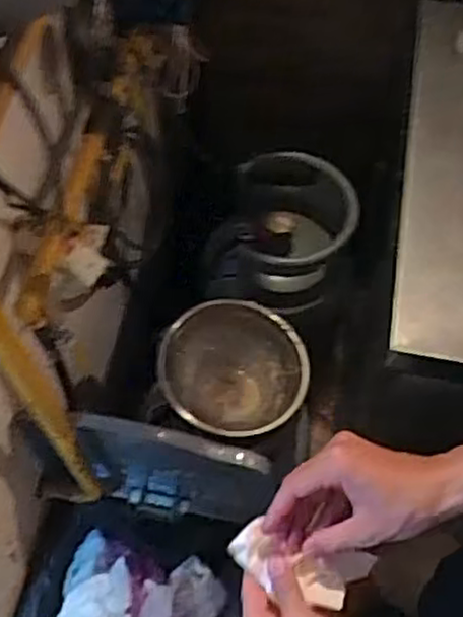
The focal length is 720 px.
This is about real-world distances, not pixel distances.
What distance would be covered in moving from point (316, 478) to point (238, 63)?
0.851 meters

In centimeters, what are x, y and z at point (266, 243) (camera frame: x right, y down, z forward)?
(6.2, -11.7, 129.4)

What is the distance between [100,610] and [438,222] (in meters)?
0.745

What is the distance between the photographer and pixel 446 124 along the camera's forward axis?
1023 millimetres

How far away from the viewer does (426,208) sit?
0.933 m

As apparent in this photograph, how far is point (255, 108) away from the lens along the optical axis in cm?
133.7

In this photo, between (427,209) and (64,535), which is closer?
(427,209)

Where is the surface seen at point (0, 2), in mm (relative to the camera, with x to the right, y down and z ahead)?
(-243, -322, 732)

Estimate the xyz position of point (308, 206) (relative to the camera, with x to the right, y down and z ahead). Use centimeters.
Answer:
(14.5, -19.5, 138.7)

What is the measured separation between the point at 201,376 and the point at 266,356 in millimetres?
107

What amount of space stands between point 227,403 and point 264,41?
0.595m

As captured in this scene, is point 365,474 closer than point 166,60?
Yes

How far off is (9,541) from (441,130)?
0.830 m

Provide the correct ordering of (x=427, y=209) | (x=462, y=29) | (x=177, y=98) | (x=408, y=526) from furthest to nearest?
(x=177, y=98) → (x=462, y=29) → (x=427, y=209) → (x=408, y=526)

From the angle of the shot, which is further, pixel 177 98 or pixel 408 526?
pixel 177 98

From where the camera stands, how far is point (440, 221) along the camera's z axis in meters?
0.925

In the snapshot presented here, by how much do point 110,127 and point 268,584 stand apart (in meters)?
0.713

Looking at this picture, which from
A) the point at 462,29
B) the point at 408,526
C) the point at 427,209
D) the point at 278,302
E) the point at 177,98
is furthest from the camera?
the point at 278,302

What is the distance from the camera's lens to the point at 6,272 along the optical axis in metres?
0.832

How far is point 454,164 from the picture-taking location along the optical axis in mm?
1001

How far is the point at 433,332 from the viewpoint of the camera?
2.751ft

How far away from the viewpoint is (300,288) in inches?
51.01

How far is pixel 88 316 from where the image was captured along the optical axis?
1.422 m
